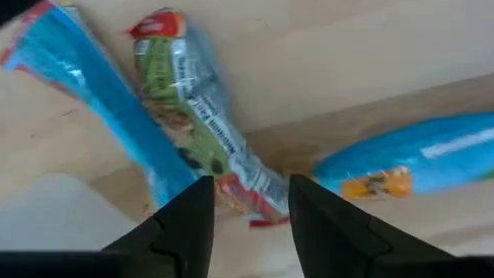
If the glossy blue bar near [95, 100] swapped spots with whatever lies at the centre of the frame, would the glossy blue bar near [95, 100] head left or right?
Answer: right
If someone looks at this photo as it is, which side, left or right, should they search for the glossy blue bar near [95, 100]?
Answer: left
